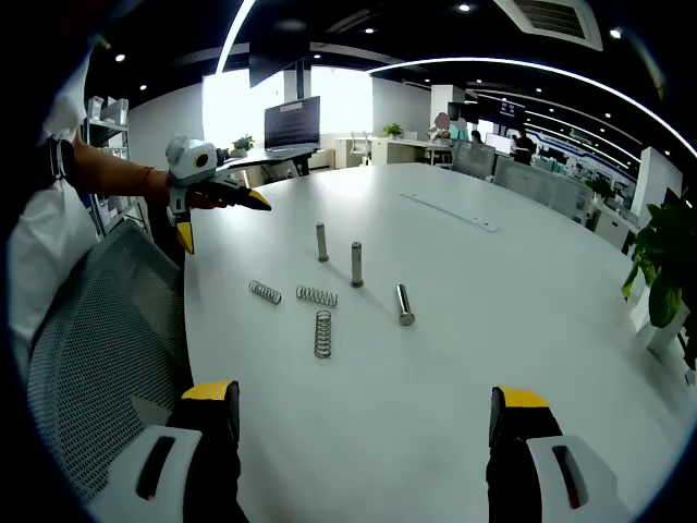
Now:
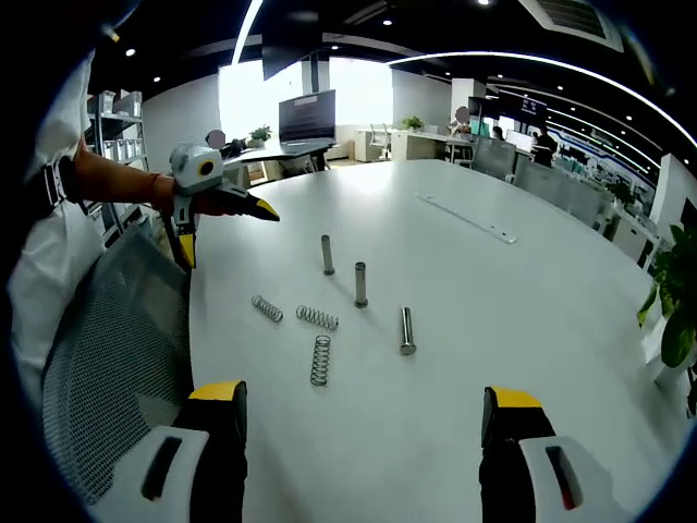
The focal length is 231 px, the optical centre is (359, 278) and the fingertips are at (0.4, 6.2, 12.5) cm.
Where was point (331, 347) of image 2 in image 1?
[332, 321]
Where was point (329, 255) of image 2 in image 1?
[324, 243]
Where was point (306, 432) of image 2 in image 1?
[312, 405]
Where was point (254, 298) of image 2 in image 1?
[251, 283]
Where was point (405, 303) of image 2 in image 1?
[399, 280]
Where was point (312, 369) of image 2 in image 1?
[314, 343]
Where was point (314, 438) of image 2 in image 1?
[321, 411]
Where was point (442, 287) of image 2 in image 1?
[433, 268]
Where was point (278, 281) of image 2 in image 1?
[274, 268]
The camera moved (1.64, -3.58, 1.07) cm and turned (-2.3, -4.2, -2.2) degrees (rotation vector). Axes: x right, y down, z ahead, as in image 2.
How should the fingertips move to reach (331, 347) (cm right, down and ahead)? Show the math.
Same point in image 1: (332, 321)
Lens distortion: small
Without the rotation = (332, 321) rotated by (2.3, 4.2, 2.2) degrees = (348, 311)
Shift in y = 311 - 347 = -36 px
Pixels from centre = 311 - 278 = 33 px
Depth = (focal length * move down - pixels from centre * move ahead) / shift = (231 * (-3.58) - 33 * 1.07) / (-36) = (-826.98 - 35.31) / (-36) = -862.29 / (-36) = 24.0 cm
Right of the camera ≈ -3.0 cm
Down from the camera ≈ 7.4 cm
Offset = (right, down, depth) - fingertips = (-3.0, 7.4, 24.0) - (0.4, 6.2, 12.5) = (-3.4, 1.2, 11.5) cm
Between the fingers? no
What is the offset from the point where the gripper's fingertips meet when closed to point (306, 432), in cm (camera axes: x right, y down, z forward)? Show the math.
Same point in image 1: (312, 405)
Lens distortion: too large to triangulate
Depth by eye ≈ 16.5 cm
Right of the camera ≈ -4.6 cm
Down from the camera ≈ 13.3 cm
Offset = (right, down, depth) - fingertips = (-4.6, 13.3, 16.5) - (0.4, 6.2, 12.5) = (-5.0, 7.1, 4.0) cm
Between the fingers? no
